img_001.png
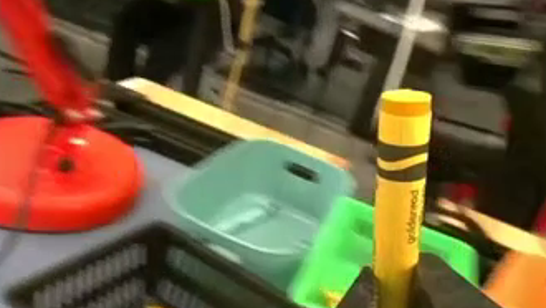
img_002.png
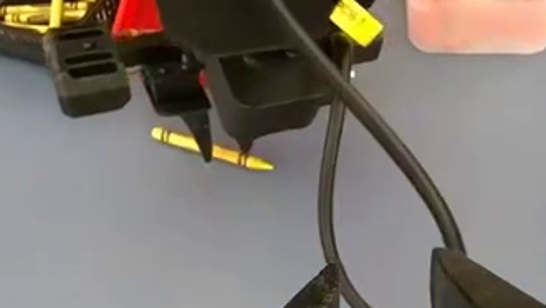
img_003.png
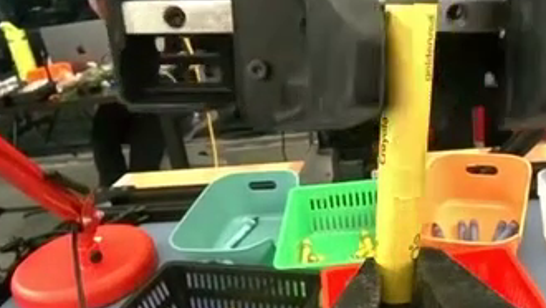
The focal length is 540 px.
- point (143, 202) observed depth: 29 inches
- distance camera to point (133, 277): 22 inches
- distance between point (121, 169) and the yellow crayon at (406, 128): 103 inches
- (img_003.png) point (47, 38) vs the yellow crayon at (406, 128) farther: point (47, 38)
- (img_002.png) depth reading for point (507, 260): 12 inches
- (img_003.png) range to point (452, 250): 16 inches
